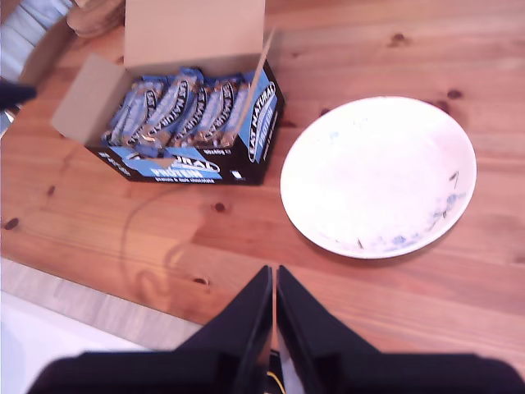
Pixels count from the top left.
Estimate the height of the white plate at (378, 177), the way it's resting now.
~1.4 inches

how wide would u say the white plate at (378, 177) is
~7.5 inches

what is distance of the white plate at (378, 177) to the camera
~16.1 inches

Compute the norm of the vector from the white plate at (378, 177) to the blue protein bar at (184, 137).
~9.7 inches

